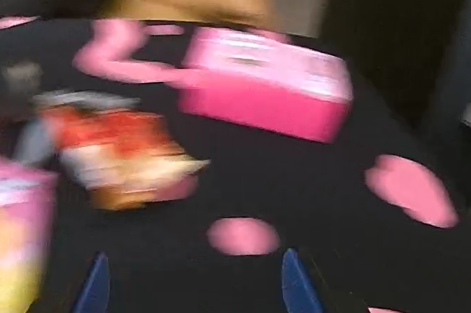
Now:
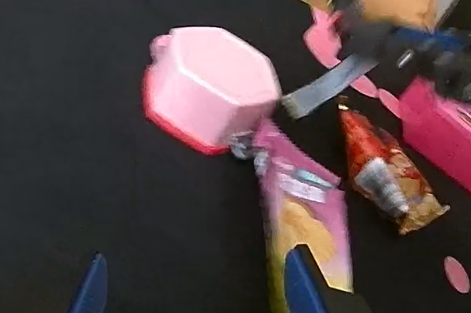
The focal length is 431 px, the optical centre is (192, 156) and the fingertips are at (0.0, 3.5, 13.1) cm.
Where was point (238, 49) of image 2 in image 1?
out of view
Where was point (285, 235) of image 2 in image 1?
out of view
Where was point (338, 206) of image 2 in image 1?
[43, 201]
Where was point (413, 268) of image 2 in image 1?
[182, 241]
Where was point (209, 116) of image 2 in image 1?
out of view
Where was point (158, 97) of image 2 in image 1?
out of view
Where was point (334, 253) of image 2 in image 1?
[24, 245]
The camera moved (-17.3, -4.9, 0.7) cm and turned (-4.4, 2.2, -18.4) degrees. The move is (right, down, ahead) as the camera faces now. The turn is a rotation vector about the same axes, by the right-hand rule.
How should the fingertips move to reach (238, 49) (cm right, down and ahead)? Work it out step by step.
Same point in image 1: out of view, so can't triangulate
Depth by eye ≈ 22.8 cm
Right of the camera ≈ 2.5 cm
Down from the camera ≈ -5.8 cm
Offset = (right, down, depth) - fingertips = (2.5, -5.8, 22.8) - (0.0, 3.5, 13.1) = (2.5, -9.3, 9.7) cm
Would the fingertips close on that exact spot? no
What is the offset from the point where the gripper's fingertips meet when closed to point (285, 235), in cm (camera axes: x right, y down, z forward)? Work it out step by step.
Same point in image 1: out of view, so can't triangulate
Depth by eye ≈ 17.7 cm
Right of the camera = (x - centre x) × depth / focal length = (285 - 192) × 17.7 / 431 = 3.8 cm
Down from the camera = (y - centre y) × depth / focal length = (235 - 156) × 17.7 / 431 = 3.2 cm
Offset = (right, down, depth) - fingertips = (3.8, 3.2, 17.7) - (0.0, 3.5, 13.1) = (3.8, -0.3, 4.6) cm
Would the fingertips close on that exact spot? no
